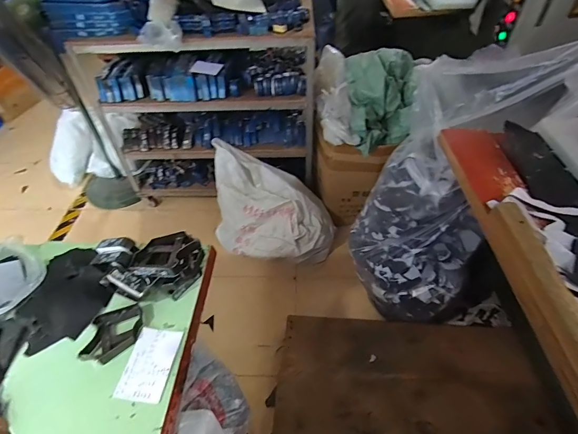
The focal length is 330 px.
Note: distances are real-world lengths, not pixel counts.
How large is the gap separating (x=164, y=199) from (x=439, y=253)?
1.660 m

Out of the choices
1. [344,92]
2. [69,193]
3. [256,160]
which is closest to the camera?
[344,92]

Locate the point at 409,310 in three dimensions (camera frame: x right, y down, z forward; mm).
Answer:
(511, 397, 1413)

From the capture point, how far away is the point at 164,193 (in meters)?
2.075

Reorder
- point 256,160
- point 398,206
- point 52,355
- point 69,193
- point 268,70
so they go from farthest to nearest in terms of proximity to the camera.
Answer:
point 69,193, point 256,160, point 268,70, point 398,206, point 52,355

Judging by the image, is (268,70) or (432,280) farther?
(268,70)

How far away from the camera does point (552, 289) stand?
49.3 centimetres

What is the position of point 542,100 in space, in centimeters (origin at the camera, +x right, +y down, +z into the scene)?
(72.5, -33.2, 95.0)

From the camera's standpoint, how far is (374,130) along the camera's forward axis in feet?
4.754

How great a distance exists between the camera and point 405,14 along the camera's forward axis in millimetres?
1415

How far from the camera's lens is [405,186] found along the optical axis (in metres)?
1.002

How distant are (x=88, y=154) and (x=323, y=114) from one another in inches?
62.91

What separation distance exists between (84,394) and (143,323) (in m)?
0.178

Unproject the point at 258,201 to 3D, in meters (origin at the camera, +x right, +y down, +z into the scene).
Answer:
(-0.153, -0.076, 1.686)

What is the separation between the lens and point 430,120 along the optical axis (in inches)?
37.28

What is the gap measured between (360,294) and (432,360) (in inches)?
19.76

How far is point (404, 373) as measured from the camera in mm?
1308

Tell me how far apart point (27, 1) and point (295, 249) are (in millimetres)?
1570

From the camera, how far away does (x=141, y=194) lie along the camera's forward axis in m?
2.046

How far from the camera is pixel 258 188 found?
175.0cm

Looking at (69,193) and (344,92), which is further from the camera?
(69,193)

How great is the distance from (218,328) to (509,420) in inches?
47.39

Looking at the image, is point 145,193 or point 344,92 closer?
point 344,92
